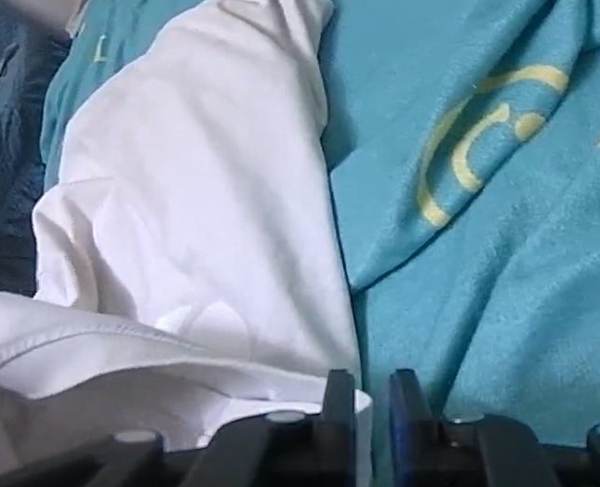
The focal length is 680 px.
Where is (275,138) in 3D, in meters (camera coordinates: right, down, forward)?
(-0.012, -0.052, 0.338)

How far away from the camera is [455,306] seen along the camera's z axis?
0.241 m

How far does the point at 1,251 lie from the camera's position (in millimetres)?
1185

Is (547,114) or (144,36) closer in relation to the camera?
(547,114)

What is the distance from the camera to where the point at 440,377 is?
23.6 centimetres

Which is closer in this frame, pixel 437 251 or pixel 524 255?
pixel 524 255

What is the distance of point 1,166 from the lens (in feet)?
3.607

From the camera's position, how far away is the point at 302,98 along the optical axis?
0.346m

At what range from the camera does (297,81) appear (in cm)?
35.3

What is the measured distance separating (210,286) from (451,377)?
13.5 centimetres

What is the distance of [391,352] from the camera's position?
27.2 centimetres

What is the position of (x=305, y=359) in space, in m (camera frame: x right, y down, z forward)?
(0.002, 0.047, 0.277)

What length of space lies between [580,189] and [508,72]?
72 millimetres

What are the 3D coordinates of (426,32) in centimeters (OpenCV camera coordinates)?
(6.4, -10.8, 34.1)

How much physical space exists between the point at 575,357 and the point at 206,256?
7.33 inches

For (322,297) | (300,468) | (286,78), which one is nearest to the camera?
(300,468)

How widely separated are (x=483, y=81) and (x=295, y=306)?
12.3 cm

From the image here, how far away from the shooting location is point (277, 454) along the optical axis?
97 mm

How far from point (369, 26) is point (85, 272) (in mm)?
216

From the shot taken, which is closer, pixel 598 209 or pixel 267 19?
pixel 598 209

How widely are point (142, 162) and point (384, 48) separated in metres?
0.146

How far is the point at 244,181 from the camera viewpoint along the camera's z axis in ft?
1.085

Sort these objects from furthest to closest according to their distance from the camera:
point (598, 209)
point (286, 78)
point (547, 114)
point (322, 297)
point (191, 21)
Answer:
1. point (191, 21)
2. point (286, 78)
3. point (322, 297)
4. point (547, 114)
5. point (598, 209)
